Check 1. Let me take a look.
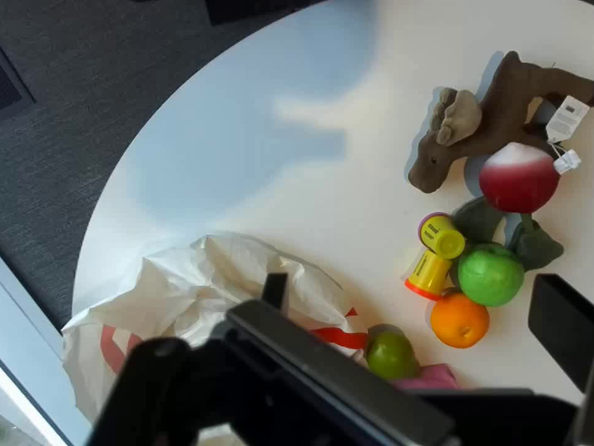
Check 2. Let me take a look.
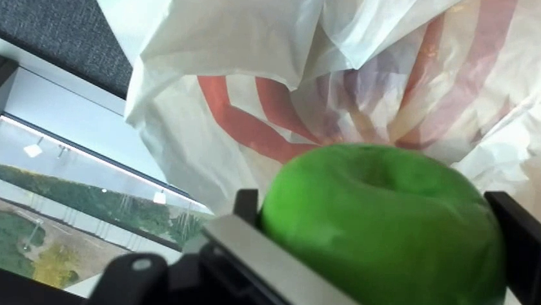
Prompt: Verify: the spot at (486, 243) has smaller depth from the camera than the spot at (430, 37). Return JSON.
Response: {"estimate": true}

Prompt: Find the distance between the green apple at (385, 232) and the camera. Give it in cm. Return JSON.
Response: {"estimate_cm": 11.3}

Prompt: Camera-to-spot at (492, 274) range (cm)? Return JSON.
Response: {"estimate_cm": 12.3}

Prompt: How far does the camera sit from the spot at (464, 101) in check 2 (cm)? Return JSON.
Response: {"estimate_cm": 34.1}

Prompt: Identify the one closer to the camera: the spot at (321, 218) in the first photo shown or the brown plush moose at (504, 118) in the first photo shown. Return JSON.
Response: {"estimate": "brown plush moose at (504, 118) in the first photo shown"}

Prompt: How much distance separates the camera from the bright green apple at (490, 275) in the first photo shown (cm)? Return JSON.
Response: {"estimate_cm": 52.7}

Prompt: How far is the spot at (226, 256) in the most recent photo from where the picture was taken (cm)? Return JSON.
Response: {"estimate_cm": 11.1}

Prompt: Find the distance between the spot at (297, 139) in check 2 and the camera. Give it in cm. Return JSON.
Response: {"estimate_cm": 33.5}

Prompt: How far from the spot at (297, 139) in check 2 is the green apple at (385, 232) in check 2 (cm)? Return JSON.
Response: {"estimate_cm": 22.4}

